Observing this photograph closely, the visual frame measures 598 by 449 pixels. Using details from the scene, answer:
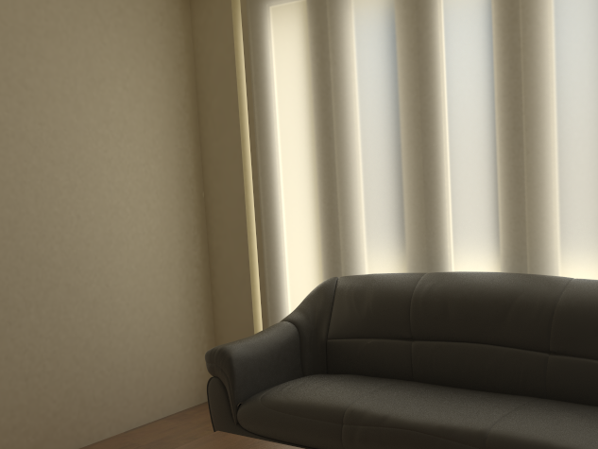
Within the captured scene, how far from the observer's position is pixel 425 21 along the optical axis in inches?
167

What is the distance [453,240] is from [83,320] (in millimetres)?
2061

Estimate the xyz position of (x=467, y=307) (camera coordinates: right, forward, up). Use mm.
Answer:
(765, 3801, -379)

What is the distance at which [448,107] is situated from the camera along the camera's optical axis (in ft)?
13.8

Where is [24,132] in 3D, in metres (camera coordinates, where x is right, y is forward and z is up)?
(-1.42, 4.34, 0.47)

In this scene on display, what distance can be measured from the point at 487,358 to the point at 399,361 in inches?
18.3

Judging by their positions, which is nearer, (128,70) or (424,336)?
(424,336)

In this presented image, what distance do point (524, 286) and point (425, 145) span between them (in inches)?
38.4

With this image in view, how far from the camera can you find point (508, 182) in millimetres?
4055

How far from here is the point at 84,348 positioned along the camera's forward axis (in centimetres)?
462

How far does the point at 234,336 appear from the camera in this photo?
532 cm

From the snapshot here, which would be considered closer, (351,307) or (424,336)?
(424,336)

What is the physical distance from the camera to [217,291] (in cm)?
537

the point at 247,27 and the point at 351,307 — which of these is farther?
the point at 247,27

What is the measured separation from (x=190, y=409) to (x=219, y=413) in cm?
130

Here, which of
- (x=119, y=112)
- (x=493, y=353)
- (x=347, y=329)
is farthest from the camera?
(x=119, y=112)

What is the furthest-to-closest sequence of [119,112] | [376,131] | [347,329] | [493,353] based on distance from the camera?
[119,112] > [376,131] > [347,329] > [493,353]

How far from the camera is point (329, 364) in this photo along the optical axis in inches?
169

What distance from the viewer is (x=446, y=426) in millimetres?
3226

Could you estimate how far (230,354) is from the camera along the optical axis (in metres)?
3.92

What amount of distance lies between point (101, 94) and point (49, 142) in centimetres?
45

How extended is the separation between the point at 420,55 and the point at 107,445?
106 inches

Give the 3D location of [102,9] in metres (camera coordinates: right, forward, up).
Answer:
(-1.10, 4.74, 1.20)
